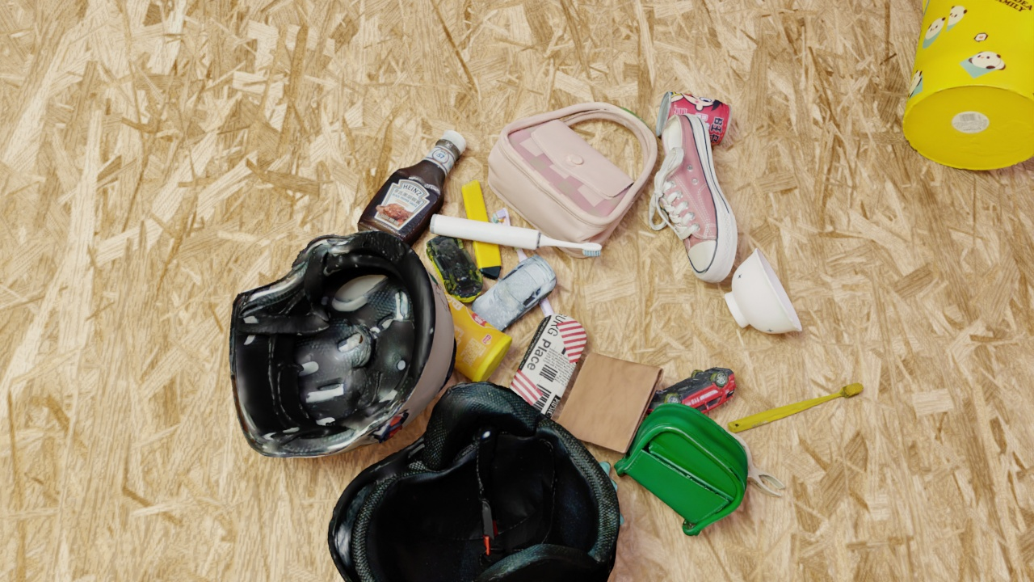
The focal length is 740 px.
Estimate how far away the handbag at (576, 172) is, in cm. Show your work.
Opposite edges: (487, 161), (656, 161)
Physical span ≈ 23.1 cm
Apparent span = 656 - 487 = 169 px
Depth = focal length · physical span / apparent span = 740 · 23.1 / 169 = 101.1 cm
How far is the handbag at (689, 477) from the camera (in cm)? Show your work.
Opposite edges: (641, 422), (737, 507)
Physical span ≈ 14.5 cm
Apparent span = √((737 - 641)² + (507 - 422)²) = 128 px
Depth = focal length · physical span / apparent span = 740 · 14.5 / 128 = 83.8 cm
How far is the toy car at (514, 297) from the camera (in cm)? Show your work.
Opposite edges: (483, 319), (549, 264)
Physical span ≈ 10.8 cm
Apparent span = √((549 - 483)² + (319 - 264)²) = 86 px
Depth = focal length · physical span / apparent span = 740 · 10.8 / 86 = 92.9 cm
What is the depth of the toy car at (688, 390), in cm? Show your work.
Opposite edges: (647, 413), (732, 371)
Physical span ≈ 11.5 cm
Apparent span = √((732 - 647)² + (413 - 371)²) = 95 px
Depth = focal length · physical span / apparent span = 740 · 11.5 / 95 = 89.6 cm
